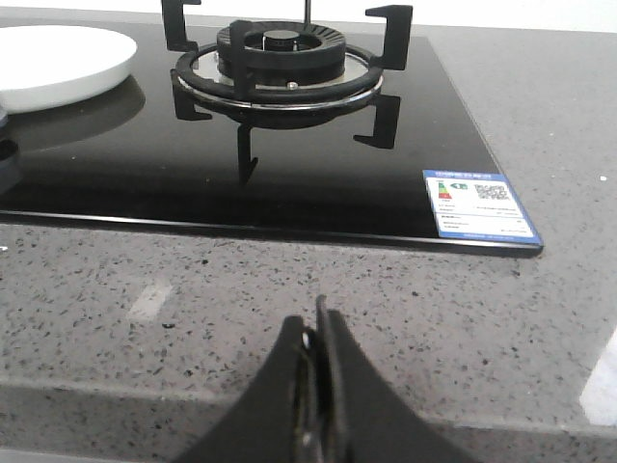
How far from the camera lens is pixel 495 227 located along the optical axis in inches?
9.00

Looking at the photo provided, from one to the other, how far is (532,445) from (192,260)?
0.476ft

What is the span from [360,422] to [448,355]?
0.112 meters

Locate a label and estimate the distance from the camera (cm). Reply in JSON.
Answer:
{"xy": [477, 203], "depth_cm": 24.7}

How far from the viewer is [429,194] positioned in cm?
25.3

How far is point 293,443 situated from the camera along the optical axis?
6.5cm

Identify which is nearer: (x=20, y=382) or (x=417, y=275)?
(x=20, y=382)

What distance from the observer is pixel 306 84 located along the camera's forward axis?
0.373 m

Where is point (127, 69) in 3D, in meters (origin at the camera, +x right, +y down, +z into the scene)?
(-0.139, -0.118, 0.375)

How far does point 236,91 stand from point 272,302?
209mm

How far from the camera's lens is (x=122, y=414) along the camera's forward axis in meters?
0.150

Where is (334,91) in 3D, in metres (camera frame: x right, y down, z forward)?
(0.021, -0.097, 0.357)

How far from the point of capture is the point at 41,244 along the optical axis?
0.216 meters

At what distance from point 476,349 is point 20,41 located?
462 millimetres

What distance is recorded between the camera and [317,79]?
376mm

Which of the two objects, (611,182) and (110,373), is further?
(611,182)

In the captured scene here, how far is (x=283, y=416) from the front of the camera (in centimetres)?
7.2

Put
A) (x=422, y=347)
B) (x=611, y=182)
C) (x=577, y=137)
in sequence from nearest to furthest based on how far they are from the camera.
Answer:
(x=422, y=347) < (x=611, y=182) < (x=577, y=137)
